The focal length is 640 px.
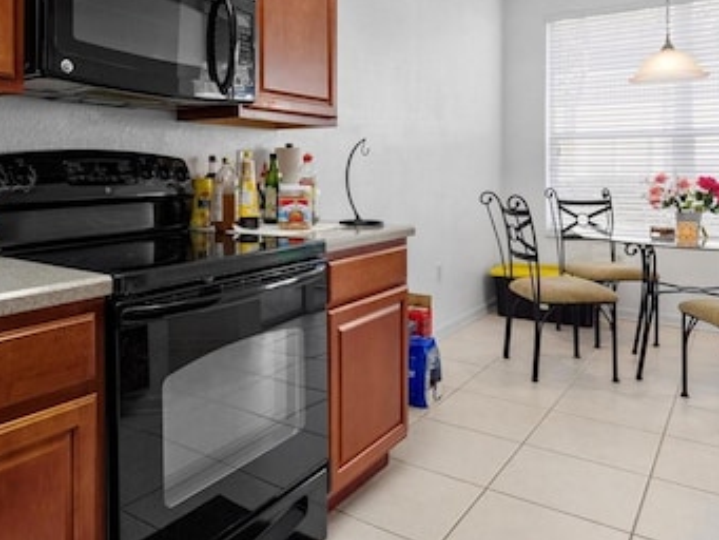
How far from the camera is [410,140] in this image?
4.04 metres

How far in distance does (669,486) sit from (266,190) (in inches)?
71.2

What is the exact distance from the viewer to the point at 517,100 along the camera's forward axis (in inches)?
222

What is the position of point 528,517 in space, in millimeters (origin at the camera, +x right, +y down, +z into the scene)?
(524, 791, 2317)

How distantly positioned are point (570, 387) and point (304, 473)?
210cm

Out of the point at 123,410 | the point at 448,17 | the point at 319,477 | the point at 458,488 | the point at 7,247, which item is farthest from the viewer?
the point at 448,17

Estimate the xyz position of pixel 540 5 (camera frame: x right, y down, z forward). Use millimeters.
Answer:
(1477, -2212, 5449)

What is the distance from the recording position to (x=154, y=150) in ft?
7.07

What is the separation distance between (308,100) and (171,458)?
1.43 meters

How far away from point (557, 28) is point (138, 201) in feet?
14.8

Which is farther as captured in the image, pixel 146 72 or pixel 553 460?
pixel 553 460

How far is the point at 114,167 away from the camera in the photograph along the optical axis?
75.1 inches

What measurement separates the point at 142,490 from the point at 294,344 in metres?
0.62

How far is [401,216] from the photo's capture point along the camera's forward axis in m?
3.99

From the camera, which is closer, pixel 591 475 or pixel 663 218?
pixel 591 475

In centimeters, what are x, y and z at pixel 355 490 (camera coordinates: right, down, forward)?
(-3, 77, 240)

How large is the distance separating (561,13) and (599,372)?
3035mm

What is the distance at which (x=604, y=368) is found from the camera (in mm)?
4017

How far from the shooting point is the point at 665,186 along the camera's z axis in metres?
4.73

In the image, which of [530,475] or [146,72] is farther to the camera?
[530,475]

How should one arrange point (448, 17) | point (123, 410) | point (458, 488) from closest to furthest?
1. point (123, 410)
2. point (458, 488)
3. point (448, 17)

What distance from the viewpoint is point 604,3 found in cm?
523

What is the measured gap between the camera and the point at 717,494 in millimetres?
2576
